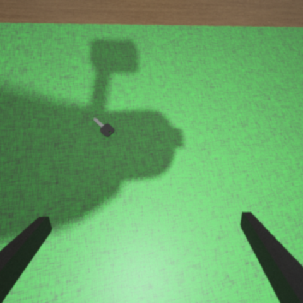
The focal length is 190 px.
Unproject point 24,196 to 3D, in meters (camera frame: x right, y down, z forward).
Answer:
(-0.172, 0.061, 0.267)

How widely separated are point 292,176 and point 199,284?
0.238 m

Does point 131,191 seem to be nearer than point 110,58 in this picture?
Yes

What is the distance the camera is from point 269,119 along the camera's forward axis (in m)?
0.351

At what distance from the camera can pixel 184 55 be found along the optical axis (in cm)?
37.5

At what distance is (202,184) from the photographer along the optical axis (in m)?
0.298

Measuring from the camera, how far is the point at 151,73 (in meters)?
0.353

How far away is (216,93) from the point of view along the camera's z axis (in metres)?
0.355

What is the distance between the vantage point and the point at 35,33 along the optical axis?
0.352 m

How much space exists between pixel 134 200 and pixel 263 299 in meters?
0.228

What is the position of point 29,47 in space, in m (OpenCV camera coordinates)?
(-0.211, -0.183, 0.342)

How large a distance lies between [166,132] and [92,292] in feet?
0.801

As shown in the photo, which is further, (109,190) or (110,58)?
(110,58)

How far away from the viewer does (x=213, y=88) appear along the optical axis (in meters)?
0.358

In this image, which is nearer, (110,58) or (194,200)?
(194,200)

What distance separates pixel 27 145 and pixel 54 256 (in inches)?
6.31

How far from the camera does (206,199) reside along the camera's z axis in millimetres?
291

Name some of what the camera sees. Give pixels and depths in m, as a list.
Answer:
- key (105, 128): 0.307 m
